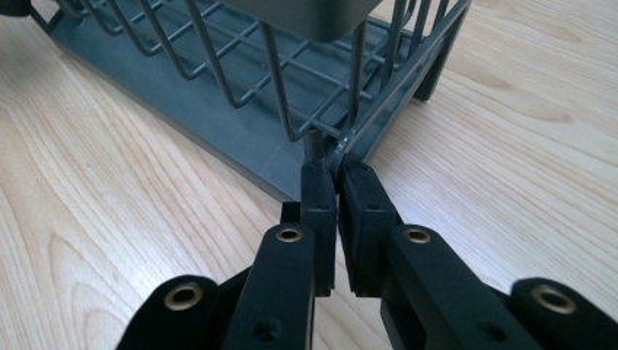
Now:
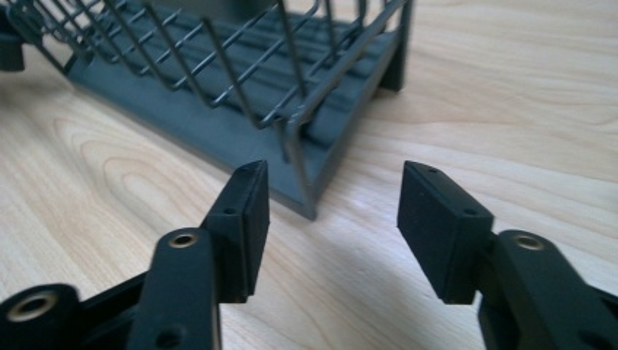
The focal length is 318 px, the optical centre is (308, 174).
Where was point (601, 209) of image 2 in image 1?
out of view
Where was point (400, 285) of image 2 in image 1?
out of view
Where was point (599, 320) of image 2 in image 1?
on the gripper
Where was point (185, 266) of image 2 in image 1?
on the gripper
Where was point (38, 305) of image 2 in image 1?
on the gripper
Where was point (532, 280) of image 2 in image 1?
on the gripper
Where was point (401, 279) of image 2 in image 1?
out of view
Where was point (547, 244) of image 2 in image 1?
on the gripper
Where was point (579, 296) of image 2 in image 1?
on the gripper
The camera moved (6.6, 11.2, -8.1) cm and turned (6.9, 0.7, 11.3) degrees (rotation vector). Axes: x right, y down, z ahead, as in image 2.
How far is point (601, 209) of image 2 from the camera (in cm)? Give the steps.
In image 1: out of view, so can't triangulate
Depth ≈ 12.7 cm
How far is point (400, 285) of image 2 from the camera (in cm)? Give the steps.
In image 1: out of view, so can't triangulate
Depth ≈ 12.5 cm
